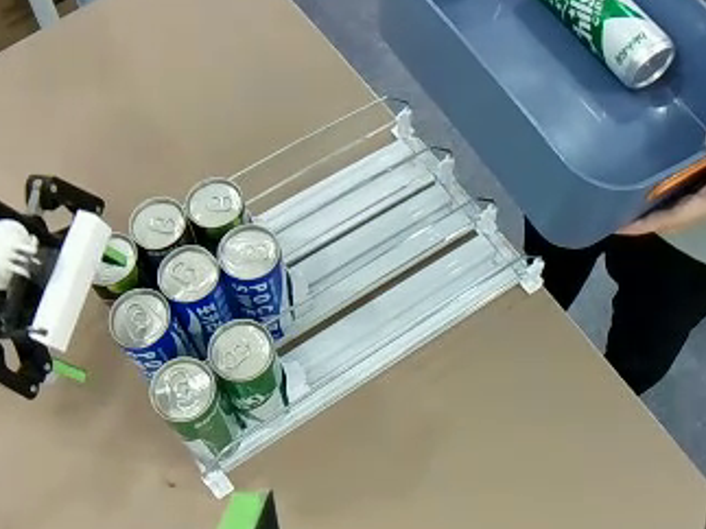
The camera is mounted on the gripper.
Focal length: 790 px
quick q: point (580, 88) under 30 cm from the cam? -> no
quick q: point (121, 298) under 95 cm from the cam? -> yes
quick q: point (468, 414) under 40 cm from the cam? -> no
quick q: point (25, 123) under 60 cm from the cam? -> no
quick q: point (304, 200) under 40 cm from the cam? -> no
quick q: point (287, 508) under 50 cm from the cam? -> no
